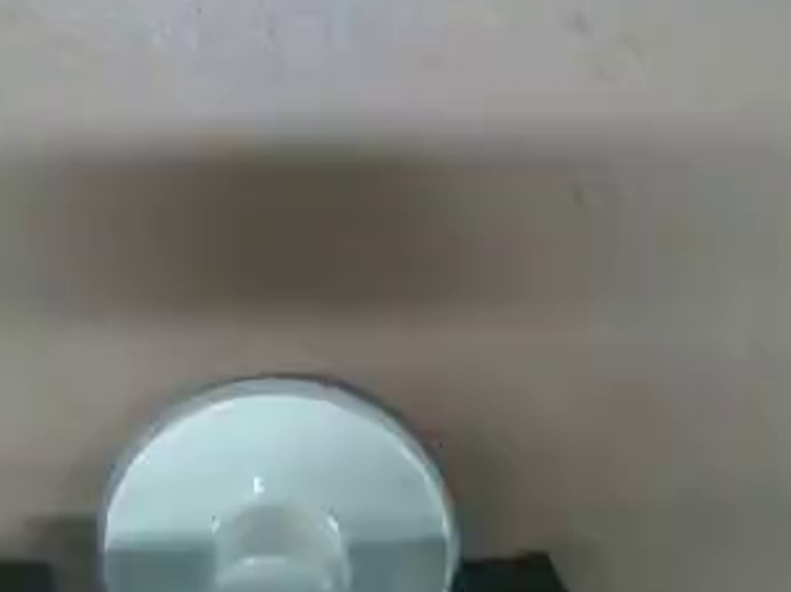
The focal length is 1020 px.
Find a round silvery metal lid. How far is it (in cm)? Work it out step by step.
Position in the image: (278, 527)
Edges: (100, 547), (457, 547)
Size in pixels = 457 - 100 = 357 px
Real size ≈ 6.0 cm
Distance from the camera = focal length × real size / size in pixels = 1020 × 6.0 / 357 = 17.1 cm
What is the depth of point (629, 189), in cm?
16.9
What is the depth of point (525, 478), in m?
0.178
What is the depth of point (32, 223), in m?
0.170
